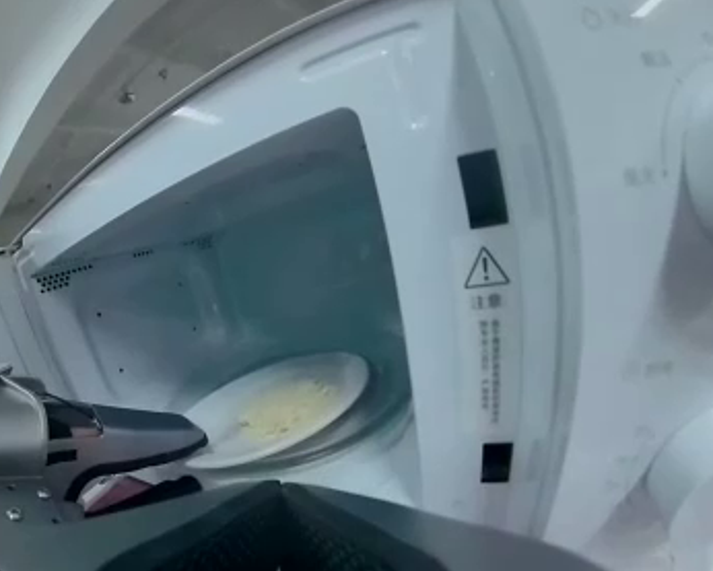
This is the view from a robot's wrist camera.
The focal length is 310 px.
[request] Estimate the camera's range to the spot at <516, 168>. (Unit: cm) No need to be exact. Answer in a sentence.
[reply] The camera sees the spot at <516, 168> at a depth of 8 cm.
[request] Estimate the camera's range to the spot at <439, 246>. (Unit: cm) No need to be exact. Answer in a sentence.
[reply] The camera sees the spot at <439, 246> at a depth of 10 cm.
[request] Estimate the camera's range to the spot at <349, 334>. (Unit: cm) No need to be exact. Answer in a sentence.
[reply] The camera sees the spot at <349, 334> at a depth of 39 cm.
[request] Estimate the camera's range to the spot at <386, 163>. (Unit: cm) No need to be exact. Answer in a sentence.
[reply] The camera sees the spot at <386, 163> at a depth of 10 cm.
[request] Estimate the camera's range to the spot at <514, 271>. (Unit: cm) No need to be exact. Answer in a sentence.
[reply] The camera sees the spot at <514, 271> at a depth of 10 cm.
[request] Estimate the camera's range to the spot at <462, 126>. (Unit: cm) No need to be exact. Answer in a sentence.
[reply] The camera sees the spot at <462, 126> at a depth of 9 cm.
